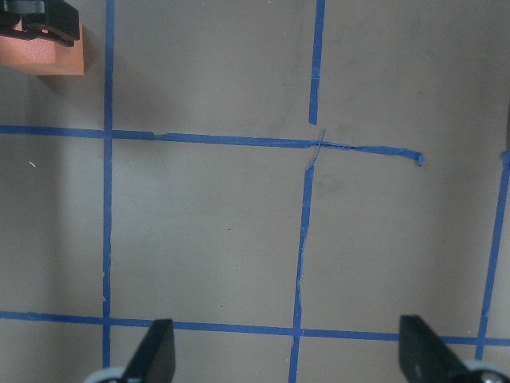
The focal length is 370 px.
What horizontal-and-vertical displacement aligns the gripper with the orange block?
23.7 cm left; 17.4 cm up
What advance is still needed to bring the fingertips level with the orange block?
23.1 cm
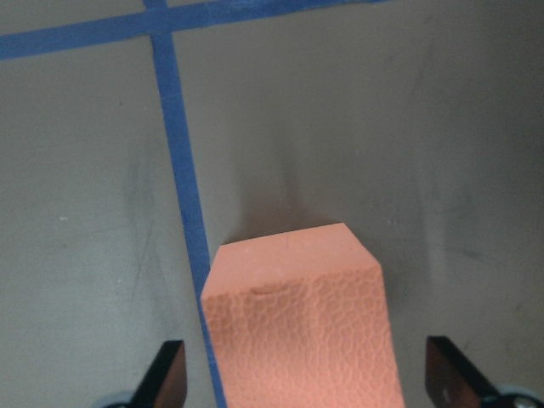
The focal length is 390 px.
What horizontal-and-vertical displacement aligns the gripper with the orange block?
0.5 cm left; 2.7 cm up
